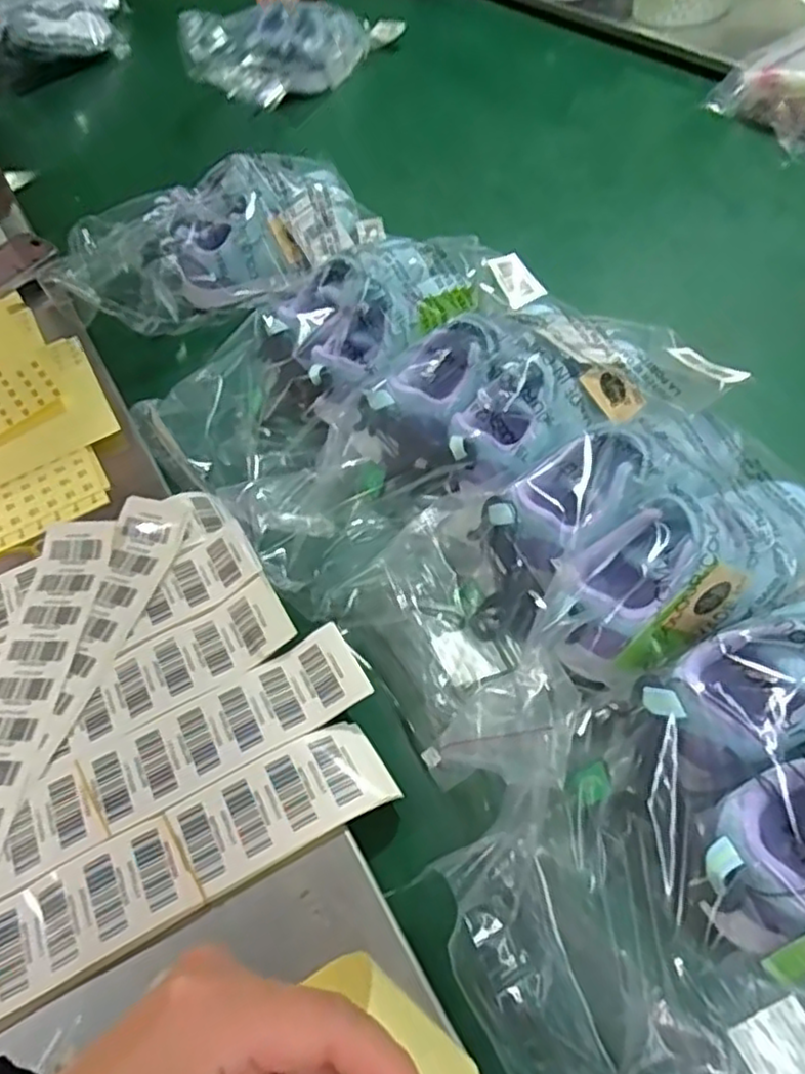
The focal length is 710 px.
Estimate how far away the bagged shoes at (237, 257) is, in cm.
70.8
